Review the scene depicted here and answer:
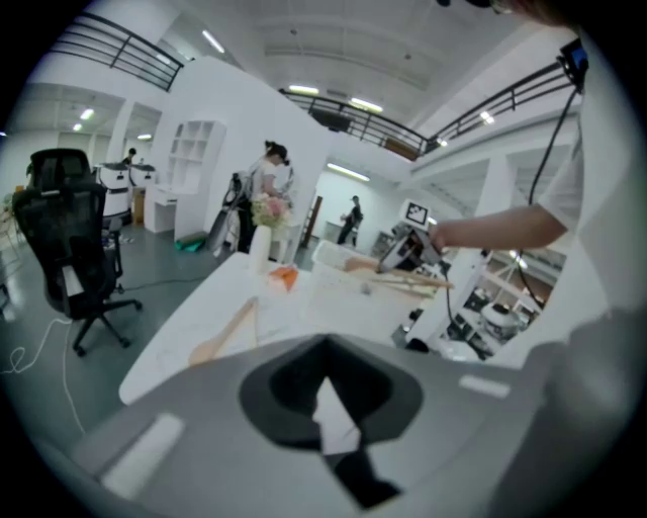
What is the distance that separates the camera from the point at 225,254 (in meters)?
2.020

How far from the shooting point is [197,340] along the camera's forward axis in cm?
26.5

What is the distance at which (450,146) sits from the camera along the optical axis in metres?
1.528

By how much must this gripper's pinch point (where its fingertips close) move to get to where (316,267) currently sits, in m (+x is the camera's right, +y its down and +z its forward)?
(-0.030, -0.034, 0.278)

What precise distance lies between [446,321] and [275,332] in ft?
5.646

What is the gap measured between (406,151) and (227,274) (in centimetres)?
422.0

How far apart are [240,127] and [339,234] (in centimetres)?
329.7

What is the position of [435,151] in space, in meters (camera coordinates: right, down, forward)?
(1.866, -1.852, 1.926)

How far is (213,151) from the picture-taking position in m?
1.686

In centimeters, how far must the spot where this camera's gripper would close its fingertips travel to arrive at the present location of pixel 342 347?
2.5

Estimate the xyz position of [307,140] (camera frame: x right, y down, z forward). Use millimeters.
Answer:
(-236, -1617, 1736)

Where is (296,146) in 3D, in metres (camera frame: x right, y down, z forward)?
(-0.388, -1.540, 1.762)

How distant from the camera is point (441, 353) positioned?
121.5 centimetres

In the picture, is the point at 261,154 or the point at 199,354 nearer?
the point at 199,354

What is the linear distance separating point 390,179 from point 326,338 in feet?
14.981

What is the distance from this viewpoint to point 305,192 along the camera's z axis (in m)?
1.991

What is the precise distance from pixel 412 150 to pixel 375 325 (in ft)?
13.739

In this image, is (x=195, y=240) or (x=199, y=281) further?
(x=195, y=240)

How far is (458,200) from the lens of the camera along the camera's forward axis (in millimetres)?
2936

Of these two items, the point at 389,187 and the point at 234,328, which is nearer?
the point at 234,328

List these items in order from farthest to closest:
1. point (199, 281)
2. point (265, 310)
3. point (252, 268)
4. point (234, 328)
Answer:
point (199, 281), point (252, 268), point (265, 310), point (234, 328)

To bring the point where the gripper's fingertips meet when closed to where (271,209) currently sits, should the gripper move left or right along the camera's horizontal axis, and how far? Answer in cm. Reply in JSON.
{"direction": "left", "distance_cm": 20.0}

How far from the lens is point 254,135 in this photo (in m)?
1.691

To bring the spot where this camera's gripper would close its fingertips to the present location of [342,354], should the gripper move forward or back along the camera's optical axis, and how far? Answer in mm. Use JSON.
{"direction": "back", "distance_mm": 26}

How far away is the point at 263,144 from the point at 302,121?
62.4 cm

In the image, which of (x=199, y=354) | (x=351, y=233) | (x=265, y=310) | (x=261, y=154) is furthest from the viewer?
(x=351, y=233)

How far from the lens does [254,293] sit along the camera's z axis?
48.8 cm
